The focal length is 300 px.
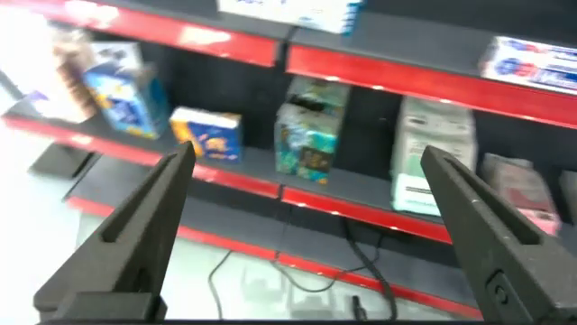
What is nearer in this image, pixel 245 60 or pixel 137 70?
pixel 245 60

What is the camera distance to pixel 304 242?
1062mm

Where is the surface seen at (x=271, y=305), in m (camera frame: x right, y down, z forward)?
(-0.059, 0.503, 1.078)

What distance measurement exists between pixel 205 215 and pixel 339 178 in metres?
0.56

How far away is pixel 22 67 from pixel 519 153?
1320mm

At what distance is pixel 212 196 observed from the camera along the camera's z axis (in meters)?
1.15

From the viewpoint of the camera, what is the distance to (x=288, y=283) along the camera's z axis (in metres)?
1.11

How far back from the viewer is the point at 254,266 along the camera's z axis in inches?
44.90

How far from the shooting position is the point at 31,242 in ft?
3.76

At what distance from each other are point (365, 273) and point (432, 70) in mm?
801

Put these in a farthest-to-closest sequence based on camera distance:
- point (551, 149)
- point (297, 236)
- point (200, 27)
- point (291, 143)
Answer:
point (297, 236) > point (551, 149) > point (291, 143) > point (200, 27)

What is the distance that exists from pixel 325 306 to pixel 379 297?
199 mm

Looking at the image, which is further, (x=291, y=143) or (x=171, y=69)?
(x=171, y=69)

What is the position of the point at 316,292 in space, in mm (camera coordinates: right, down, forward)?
(107, 463, 1095)

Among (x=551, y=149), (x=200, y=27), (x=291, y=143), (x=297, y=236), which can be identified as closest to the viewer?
(x=200, y=27)

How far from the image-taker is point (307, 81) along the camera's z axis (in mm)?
713

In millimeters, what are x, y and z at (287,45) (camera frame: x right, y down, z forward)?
(-1, -190, 457)

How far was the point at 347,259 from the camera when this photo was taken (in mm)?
1045

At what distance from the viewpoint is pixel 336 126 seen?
0.63m

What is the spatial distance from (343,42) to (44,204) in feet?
4.59

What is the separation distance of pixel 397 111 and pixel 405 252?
0.53 m

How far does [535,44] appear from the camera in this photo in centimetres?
38.4
